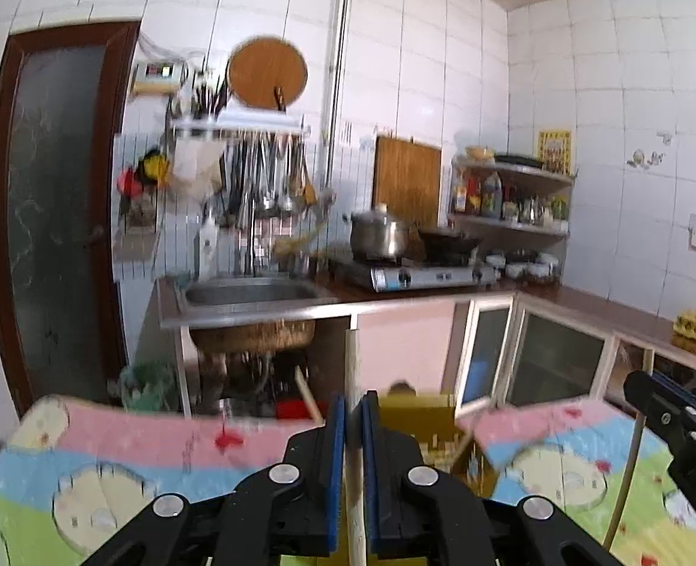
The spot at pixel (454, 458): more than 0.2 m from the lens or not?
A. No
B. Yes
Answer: B. Yes
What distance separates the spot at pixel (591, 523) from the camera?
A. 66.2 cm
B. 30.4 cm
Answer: B. 30.4 cm
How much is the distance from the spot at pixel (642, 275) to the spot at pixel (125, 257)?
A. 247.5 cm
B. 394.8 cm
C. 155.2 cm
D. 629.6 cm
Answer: A. 247.5 cm
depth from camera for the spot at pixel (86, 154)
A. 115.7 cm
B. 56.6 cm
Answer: A. 115.7 cm
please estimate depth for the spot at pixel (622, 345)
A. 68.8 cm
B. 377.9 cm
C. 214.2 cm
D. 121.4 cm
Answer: D. 121.4 cm
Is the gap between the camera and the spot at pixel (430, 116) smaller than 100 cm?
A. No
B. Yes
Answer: A. No
